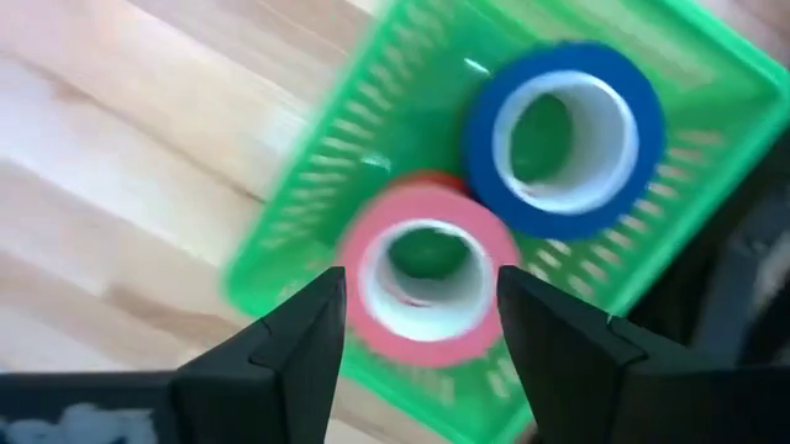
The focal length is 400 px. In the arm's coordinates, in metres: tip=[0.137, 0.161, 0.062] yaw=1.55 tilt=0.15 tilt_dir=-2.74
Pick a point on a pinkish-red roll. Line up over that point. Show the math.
Pinkish-red roll: at (425, 267)
Spot straight below the gripper: (426, 225)
Error right in the image ≈ 0.000 m
Error up in the image ≈ -0.019 m
Image right, in the arm's axes = (cos(yaw), sin(yaw)) = (cos(1.55), sin(1.55)) = (0.021, 1.000)
Image up, in the arm's axes = (-sin(yaw), cos(yaw)) = (-1.000, 0.021)
Move = error right · image right + error up · image up = 0.000 · (0.021, 1.000) + (-0.019) · (-1.000, 0.021) = (0.019, 0.000) m
Target = tip + move = (0.137, 0.161) + (0.019, 0.000) = (0.156, 0.161) m
Distance to move = √(0.019² + 0.000²) = 0.019 m
Lined up to begin with (within 0.02 m)? 0.019 < 0.02, so yes
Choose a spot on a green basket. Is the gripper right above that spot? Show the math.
Green basket: at (309, 185)
Spot straight below the gripper: (426, 225)
Error right in the image ≈ -0.053 m
Error up in the image ≈ 0.017 m
Image right, in the arm's axes = (cos(yaw), sin(yaw)) = (cos(1.55), sin(1.55)) = (0.021, 1.000)
Image up, in the arm's axes = (-sin(yaw), cos(yaw)) = (-1.000, 0.021)
Move = error right · image right + error up · image up = -0.053 · (0.021, 1.000) + 0.017 · (-1.000, 0.021) = (-0.018, -0.053) m
Target = tip + move = (0.137, 0.161) + (-0.018, -0.053) = (0.119, 0.108) m
Distance to move = √((-0.018)² + (-0.053)²) = 0.056 m
Lined up (within 0.02 m)? 0.056 ≥ 0.02, so no
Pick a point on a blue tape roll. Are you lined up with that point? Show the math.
Blue tape roll: at (562, 123)
Spot straight below the gripper: (426, 225)
Error right in the image ≈ 0.057 m
Error up in the image ≈ 0.045 m
Image right, in the arm's axes = (cos(yaw), sin(yaw)) = (cos(1.55), sin(1.55)) = (0.021, 1.000)
Image up, in the arm's axes = (-sin(yaw), cos(yaw)) = (-1.000, 0.021)
Move = error right · image right + error up · image up = 0.057 · (0.021, 1.000) + 0.045 · (-1.000, 0.021) = (-0.044, 0.058) m
Target = tip + move = (0.137, 0.161) + (-0.044, 0.058) = (0.093, 0.219) m
Distance to move = √((-0.044)² + 0.058²) = 0.073 m
Lined up (within 0.02 m)? 0.073 ≥ 0.02, so no
